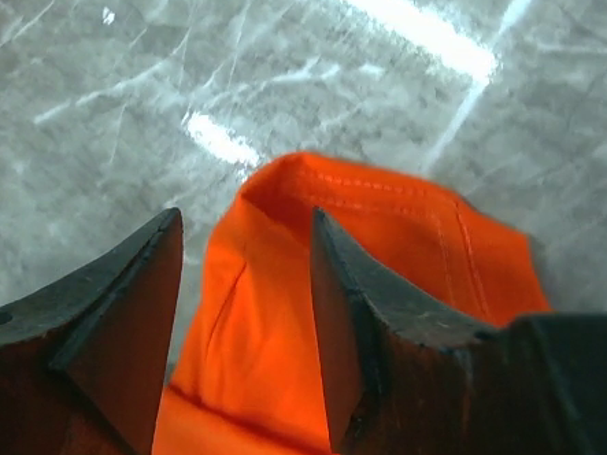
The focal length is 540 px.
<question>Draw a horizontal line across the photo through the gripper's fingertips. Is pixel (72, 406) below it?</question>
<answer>yes</answer>
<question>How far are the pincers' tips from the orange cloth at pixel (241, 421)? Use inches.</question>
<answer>approx 3.7 inches</answer>
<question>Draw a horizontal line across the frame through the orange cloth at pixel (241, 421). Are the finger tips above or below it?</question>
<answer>above</answer>
